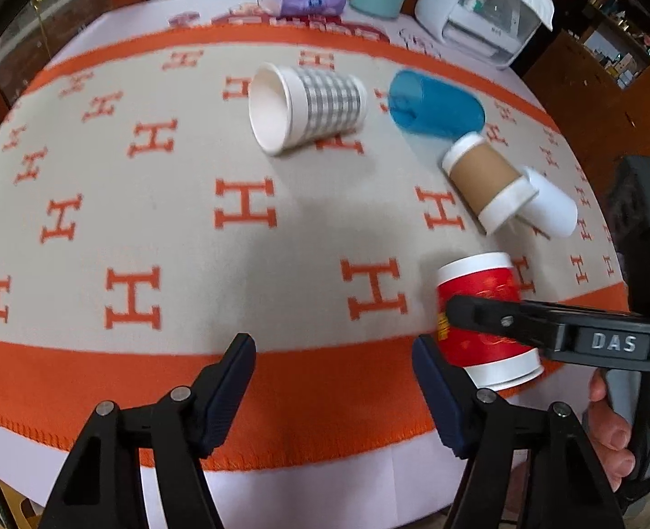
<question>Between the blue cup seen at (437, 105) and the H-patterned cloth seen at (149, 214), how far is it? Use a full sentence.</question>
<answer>Between the H-patterned cloth seen at (149, 214) and the blue cup seen at (437, 105), the distance is 279 millimeters.</answer>
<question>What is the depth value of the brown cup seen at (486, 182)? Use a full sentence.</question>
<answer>The depth of the brown cup seen at (486, 182) is 208 millimeters.</answer>
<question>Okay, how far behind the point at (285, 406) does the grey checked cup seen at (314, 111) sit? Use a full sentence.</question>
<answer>The grey checked cup seen at (314, 111) sits deeper in the scene than the point at (285, 406), by 24 millimeters.</answer>
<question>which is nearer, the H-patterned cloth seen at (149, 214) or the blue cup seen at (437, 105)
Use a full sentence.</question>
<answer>Between the H-patterned cloth seen at (149, 214) and the blue cup seen at (437, 105), the lens is nearest to the H-patterned cloth.</answer>
